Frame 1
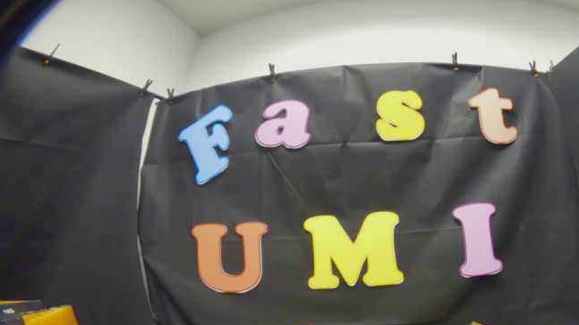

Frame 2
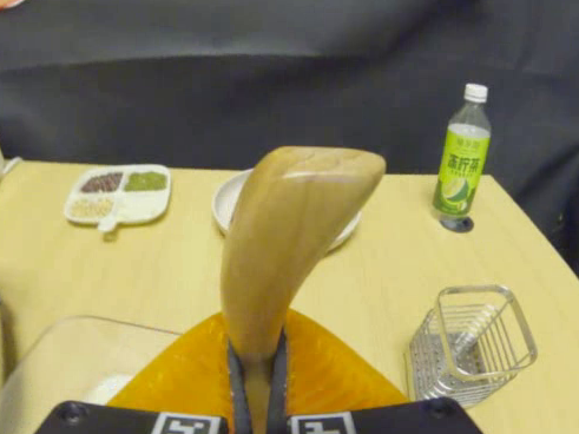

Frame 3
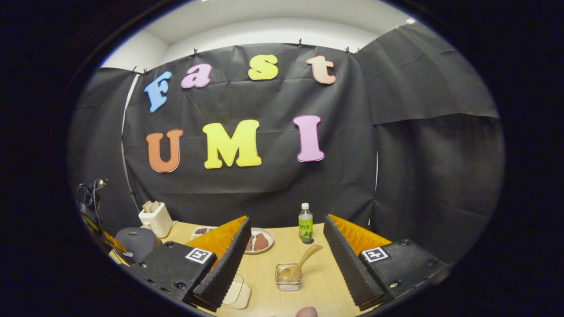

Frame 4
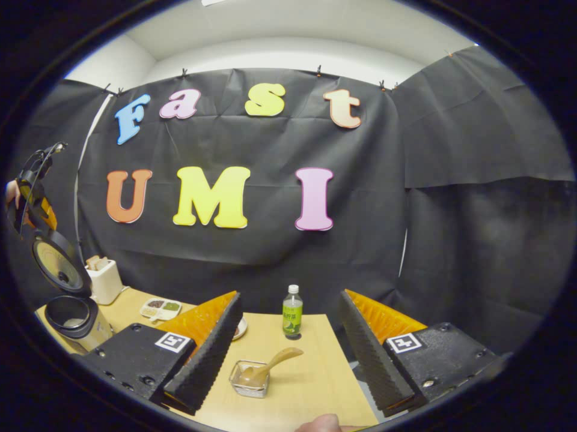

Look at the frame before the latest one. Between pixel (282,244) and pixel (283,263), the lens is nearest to pixel (283,263).
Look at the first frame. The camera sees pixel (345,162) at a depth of 106.3 cm.
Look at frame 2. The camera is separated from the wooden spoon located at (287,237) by 9.2 cm.
